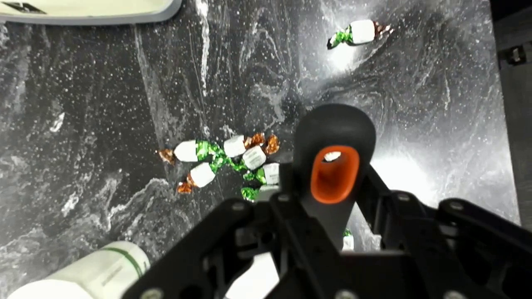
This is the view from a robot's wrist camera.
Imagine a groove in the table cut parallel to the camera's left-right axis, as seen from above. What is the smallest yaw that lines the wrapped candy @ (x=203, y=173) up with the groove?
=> 41 deg
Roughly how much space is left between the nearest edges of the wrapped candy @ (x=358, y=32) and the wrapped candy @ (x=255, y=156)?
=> 10.5 centimeters
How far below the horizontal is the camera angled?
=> 84 deg
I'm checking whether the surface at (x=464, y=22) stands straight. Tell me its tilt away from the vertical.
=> 90 deg
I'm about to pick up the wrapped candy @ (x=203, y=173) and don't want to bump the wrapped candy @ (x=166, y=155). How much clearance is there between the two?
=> 1.8 centimeters
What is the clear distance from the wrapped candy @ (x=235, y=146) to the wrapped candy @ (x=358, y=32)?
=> 11.0 centimeters
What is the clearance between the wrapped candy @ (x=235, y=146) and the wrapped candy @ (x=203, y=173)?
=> 1.9 centimeters
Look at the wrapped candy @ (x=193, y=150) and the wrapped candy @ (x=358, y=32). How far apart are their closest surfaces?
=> 15.3 centimeters
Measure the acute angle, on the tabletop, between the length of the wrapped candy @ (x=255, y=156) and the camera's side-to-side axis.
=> 31 deg
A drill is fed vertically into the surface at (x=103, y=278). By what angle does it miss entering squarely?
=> 83 deg
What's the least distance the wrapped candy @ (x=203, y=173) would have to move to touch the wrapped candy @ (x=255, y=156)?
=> 1.5 centimeters
